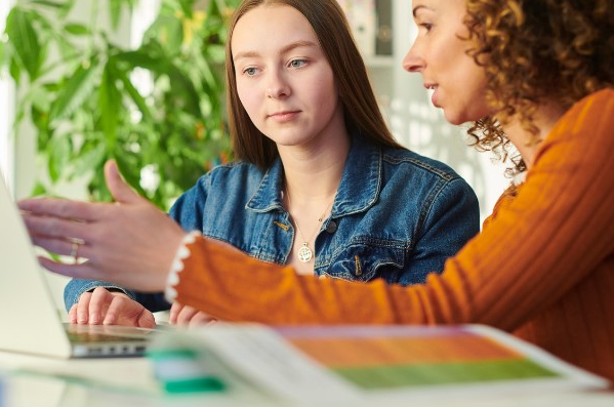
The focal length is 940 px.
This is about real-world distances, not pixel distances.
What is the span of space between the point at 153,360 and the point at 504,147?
91cm

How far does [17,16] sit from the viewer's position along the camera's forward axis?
282cm

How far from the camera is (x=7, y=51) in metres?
2.85

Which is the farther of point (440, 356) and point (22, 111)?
point (22, 111)

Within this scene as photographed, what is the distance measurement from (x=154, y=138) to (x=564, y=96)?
1.99 metres

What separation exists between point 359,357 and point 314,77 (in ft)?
3.51

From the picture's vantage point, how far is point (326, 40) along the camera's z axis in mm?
1660

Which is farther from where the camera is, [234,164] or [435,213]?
[234,164]

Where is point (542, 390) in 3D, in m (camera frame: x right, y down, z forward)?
(0.15, 0.12, 0.62)

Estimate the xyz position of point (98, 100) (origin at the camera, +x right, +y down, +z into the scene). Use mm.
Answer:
(-605, -298, 2723)

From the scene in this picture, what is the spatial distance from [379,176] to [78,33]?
65.3 inches

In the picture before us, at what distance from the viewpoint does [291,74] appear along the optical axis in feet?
5.43

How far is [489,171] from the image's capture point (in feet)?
10.5

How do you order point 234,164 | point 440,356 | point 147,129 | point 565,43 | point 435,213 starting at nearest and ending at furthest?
point 440,356 → point 565,43 → point 435,213 → point 234,164 → point 147,129

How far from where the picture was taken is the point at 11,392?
68cm

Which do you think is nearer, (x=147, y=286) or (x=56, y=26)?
(x=147, y=286)

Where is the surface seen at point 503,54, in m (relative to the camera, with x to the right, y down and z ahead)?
(0.23, -0.17, 1.10)

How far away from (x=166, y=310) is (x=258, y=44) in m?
0.52

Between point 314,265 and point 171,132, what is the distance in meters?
1.51

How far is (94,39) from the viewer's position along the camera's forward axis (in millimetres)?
3664

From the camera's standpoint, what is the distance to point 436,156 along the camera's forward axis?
3455 millimetres

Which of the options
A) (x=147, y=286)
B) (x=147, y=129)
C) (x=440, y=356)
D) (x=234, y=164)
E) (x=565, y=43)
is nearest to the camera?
(x=440, y=356)

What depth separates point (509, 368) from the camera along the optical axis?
645mm
